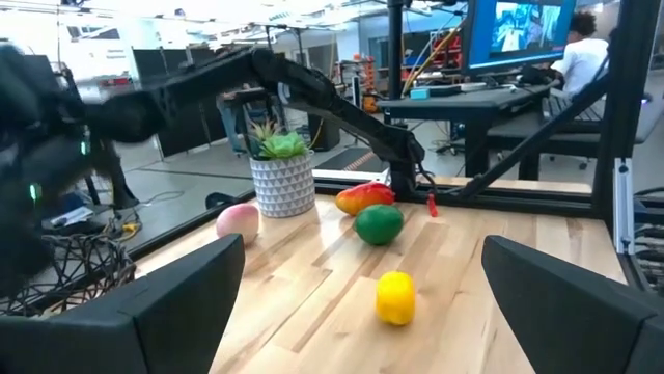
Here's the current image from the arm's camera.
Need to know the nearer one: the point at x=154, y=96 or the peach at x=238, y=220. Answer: point at x=154, y=96
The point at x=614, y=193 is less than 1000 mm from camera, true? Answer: yes
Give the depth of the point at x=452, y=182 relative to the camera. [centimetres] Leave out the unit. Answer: 77.2
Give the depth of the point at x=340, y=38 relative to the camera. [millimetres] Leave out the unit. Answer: 4763
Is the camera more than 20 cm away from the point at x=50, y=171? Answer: yes
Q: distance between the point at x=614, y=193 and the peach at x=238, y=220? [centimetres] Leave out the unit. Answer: 60.4
